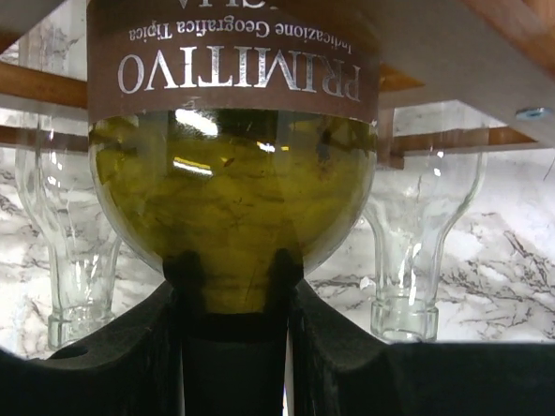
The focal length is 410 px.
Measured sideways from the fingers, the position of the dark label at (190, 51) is 0.7 cm left.
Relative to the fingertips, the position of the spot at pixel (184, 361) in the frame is lower.
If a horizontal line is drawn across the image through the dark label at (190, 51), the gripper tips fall below it.
